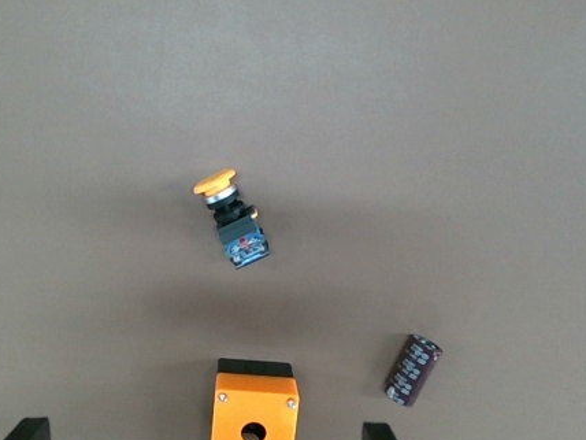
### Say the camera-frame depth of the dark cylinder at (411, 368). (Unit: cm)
49.3 cm

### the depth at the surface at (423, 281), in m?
0.502 m

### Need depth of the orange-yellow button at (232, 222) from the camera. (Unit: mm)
446 mm

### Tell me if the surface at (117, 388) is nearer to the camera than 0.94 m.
yes

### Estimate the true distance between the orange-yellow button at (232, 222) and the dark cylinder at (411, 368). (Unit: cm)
21.4 cm

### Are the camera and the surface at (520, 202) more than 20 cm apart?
yes

